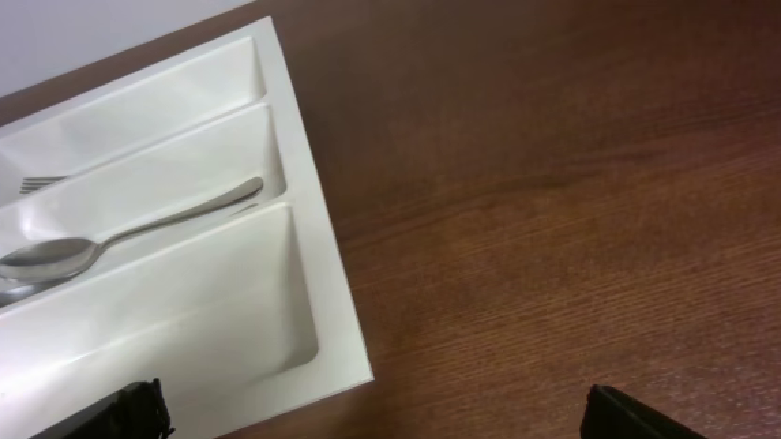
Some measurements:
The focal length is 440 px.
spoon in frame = yes
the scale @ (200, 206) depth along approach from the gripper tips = no scale visible
